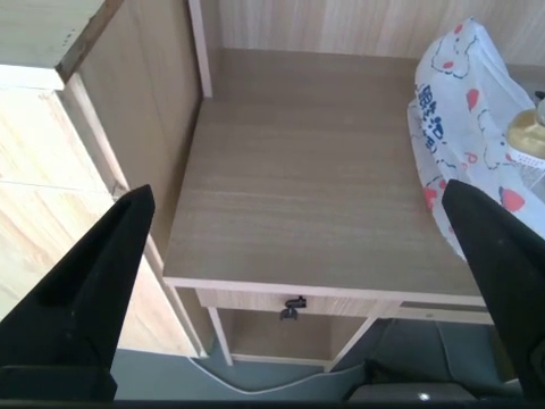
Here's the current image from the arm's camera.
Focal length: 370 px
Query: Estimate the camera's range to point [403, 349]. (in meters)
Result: 1.081 m.
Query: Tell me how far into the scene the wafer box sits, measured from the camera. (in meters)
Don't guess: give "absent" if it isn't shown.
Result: absent
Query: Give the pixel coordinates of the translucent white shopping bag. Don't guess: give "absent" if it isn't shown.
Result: [461, 102]
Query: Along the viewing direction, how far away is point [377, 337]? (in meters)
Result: 1.095 m.
